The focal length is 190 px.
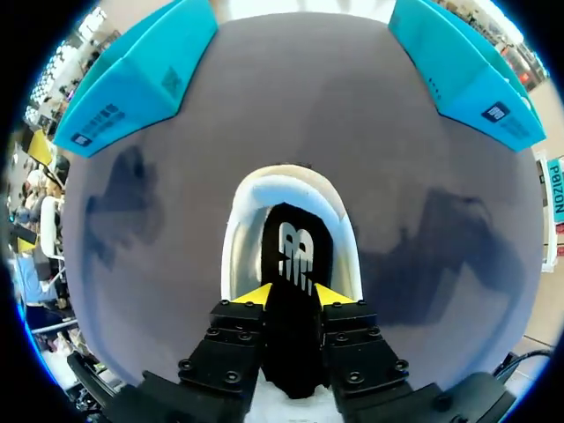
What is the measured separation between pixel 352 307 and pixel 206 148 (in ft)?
0.736

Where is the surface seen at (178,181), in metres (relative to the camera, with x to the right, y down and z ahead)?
(-0.147, -0.044, 0.200)

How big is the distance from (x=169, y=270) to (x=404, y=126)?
14.12 inches

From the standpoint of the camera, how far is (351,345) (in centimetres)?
5.9

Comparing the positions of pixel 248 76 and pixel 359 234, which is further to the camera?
pixel 248 76

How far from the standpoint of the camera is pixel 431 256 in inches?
7.06

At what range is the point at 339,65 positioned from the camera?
0.206 meters

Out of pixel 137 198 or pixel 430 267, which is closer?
pixel 430 267

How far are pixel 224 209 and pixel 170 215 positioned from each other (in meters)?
0.079

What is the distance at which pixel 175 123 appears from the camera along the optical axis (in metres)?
0.208

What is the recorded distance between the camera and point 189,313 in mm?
186

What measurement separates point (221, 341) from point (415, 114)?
1.039 ft

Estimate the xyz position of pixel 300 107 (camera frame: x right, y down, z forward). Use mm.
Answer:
(7, -134, 201)

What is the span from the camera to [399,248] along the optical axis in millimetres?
182

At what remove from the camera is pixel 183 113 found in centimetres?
20.9

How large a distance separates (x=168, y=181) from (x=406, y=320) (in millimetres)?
354

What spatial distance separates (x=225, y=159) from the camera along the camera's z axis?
19.9 centimetres

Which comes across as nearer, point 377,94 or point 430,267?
point 430,267

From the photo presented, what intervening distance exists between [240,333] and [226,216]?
14.4 cm

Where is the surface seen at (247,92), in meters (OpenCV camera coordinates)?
(-0.065, -0.171, 0.207)

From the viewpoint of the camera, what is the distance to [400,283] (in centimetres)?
17.9
